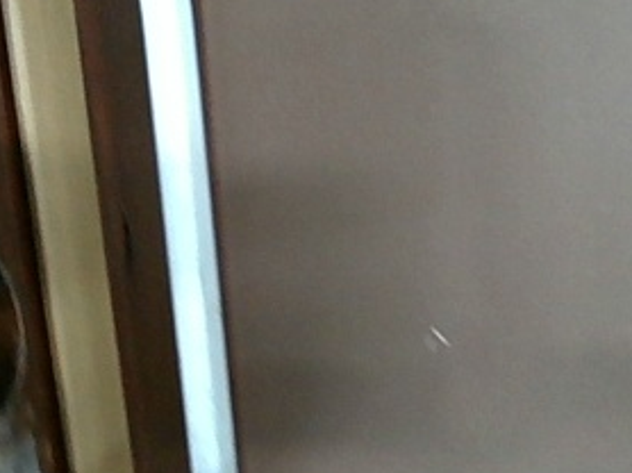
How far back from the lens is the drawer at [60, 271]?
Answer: Approx. 20.3 cm
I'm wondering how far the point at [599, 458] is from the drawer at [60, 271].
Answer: Approx. 23.6 cm
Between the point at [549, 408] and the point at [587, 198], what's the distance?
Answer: Approx. 8.4 cm
